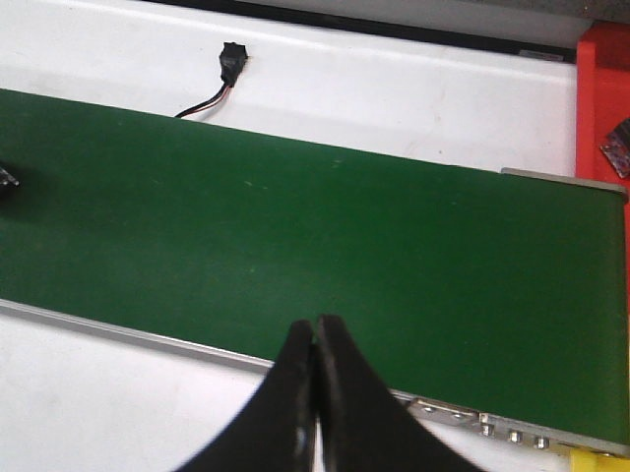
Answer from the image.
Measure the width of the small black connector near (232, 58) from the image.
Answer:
Around 2.1 centimetres.
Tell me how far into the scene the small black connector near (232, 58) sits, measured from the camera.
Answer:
Around 43.8 centimetres.
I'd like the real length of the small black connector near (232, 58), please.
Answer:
Around 3.7 centimetres.
